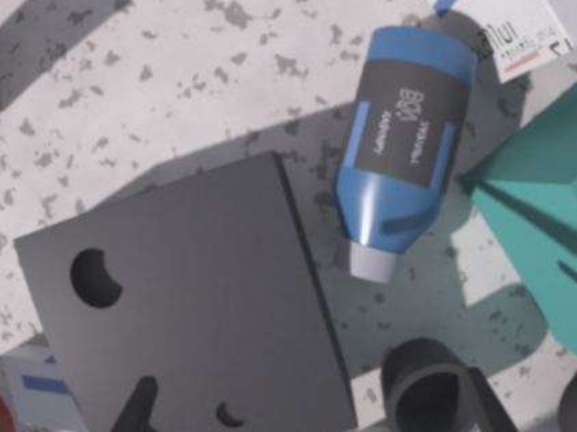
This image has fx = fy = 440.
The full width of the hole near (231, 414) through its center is 14 millimeters.
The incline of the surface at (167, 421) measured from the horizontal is 0°.
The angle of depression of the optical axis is 84°.
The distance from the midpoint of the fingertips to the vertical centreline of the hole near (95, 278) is 93 millimeters.
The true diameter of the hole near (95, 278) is 27 millimeters.
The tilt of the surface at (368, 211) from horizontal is 38°.
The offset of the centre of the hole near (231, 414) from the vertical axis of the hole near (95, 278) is 83 millimeters.
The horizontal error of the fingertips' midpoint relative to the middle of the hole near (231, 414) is 55 millimeters.
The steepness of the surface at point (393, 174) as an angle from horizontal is 10°.
